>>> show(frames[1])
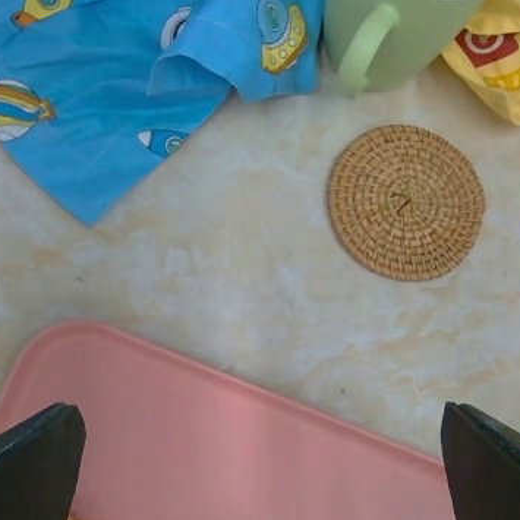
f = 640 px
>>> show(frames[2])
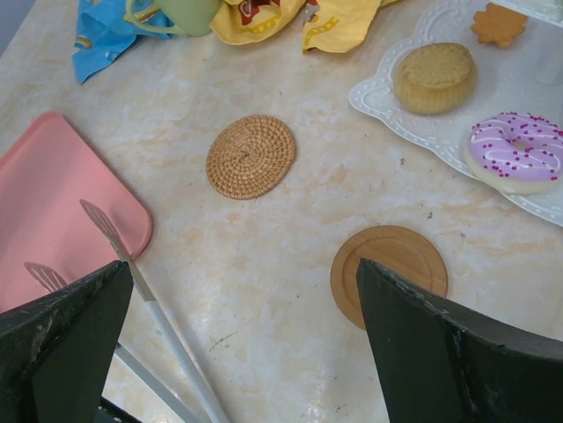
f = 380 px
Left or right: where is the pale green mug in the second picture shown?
left
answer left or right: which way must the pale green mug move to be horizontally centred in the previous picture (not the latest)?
left
